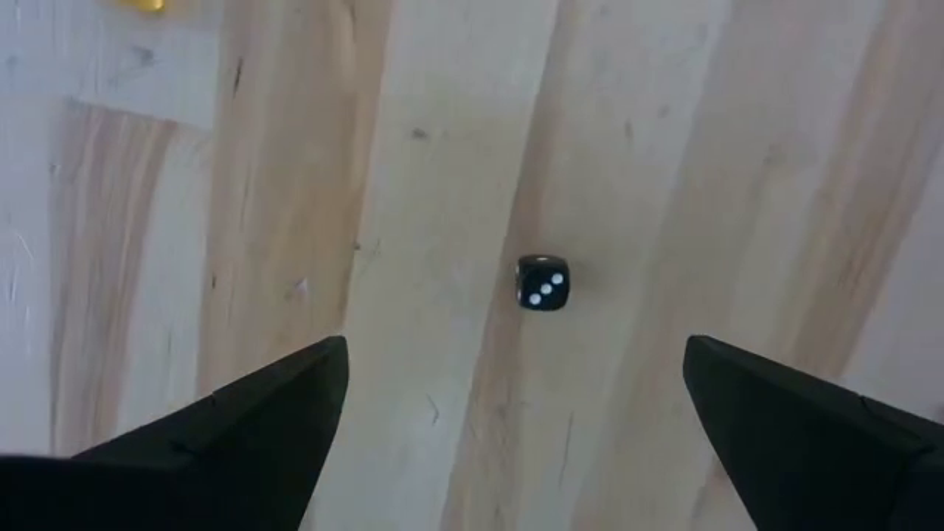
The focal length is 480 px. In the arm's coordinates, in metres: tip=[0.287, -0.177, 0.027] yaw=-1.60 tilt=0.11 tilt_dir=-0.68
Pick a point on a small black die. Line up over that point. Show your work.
Small black die: at (542, 283)
Where the gripper would land: (501, 297)
Error right in the picture ≈ 0.011 m
Error up in the picture ≈ 0.008 m
Picture right, in the arm's axes = (cos(yaw), sin(yaw)) = (cos(-1.60), sin(-1.60)) = (-0.029, -1.000)
Picture up, in the arm's axes = (-sin(yaw), cos(yaw)) = (1.000, -0.029)
Move = error right × picture right + error up × picture up = 0.011 × (-0.029, -1.000) + 0.008 × (1.000, -0.029) = (0.008, -0.011) m
Goal = tip + move = (0.287, -0.177) + (0.008, -0.011) = (0.295, -0.188) m
Length of the move = √(0.008² + (-0.011)²) = 0.014 m
Lined up before moving (within 0.02 m)? 0.014 < 0.02, so yes
